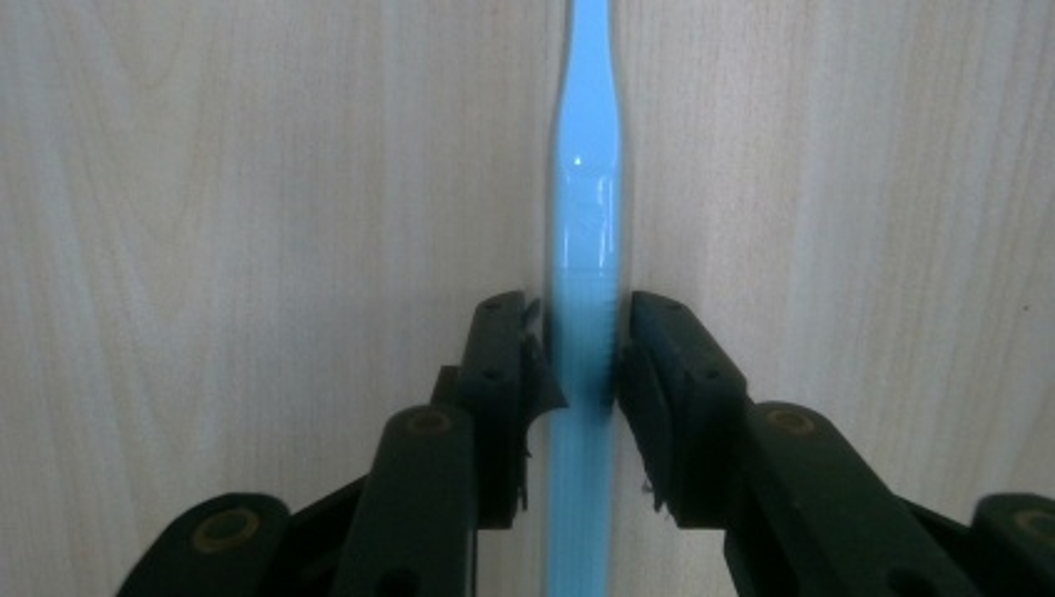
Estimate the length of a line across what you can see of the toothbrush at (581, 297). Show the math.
Real size: about 1.1 cm
Edges: (550, 297), (617, 299)
Size in pixels = sqrt((617 - 550)^2 + (299 - 297)^2) = 67 px
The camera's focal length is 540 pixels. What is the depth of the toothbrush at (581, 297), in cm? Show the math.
Depth = focal length * real size / size in pixels = 540 * 1.1 / 67 = 8.9 cm
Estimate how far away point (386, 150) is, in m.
0.108
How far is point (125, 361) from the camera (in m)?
0.121
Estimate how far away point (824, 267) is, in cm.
10.6
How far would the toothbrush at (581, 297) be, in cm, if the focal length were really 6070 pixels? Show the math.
Depth = focal length * real size / size in pixels = 6070 * 1.1 / 67 = 99.7 cm
